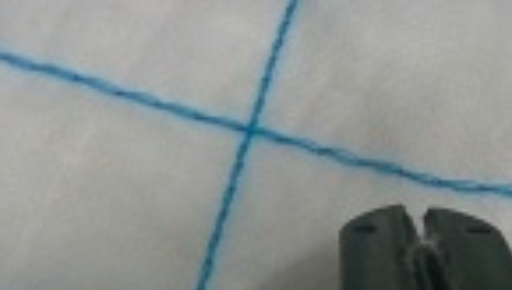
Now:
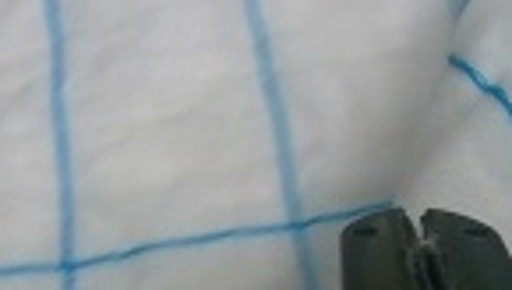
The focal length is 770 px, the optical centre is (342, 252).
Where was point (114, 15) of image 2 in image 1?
out of view
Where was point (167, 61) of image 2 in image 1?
out of view
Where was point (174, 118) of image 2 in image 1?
out of view
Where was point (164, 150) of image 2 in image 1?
out of view
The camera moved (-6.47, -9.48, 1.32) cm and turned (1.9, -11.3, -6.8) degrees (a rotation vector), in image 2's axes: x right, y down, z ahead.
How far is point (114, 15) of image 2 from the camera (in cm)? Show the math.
In image 1: out of view, so can't triangulate
Depth ≈ 18.2 cm
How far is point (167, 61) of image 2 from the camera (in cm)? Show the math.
In image 1: out of view, so can't triangulate
Depth ≈ 17.6 cm
